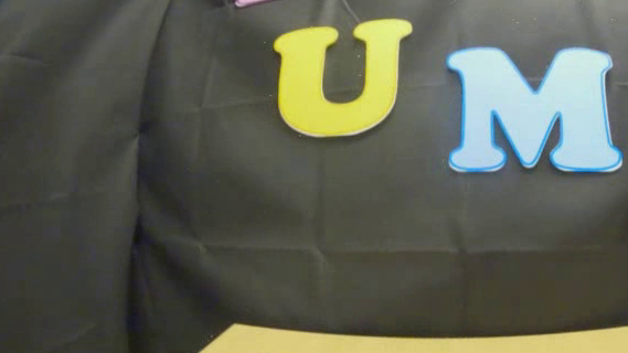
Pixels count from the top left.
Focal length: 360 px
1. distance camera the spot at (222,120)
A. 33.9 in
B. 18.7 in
A
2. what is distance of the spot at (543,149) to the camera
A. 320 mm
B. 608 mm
B
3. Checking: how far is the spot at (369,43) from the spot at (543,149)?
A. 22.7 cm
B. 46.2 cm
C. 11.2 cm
B
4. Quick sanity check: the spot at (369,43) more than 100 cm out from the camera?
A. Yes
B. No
B
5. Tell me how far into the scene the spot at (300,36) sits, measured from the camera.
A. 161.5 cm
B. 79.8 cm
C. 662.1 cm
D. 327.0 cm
B
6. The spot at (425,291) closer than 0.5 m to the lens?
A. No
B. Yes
A
